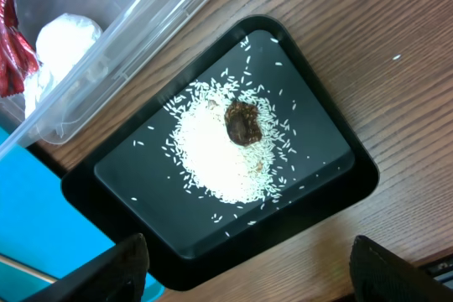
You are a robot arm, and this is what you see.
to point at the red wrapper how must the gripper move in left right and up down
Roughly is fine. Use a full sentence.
The alignment correction needed for the red wrapper in the end effector's frame is 8 inches to the left and 2 inches up.
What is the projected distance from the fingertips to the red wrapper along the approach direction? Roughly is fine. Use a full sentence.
Only counting the approach direction, the red wrapper is forward of the fingertip plane by 7 inches.
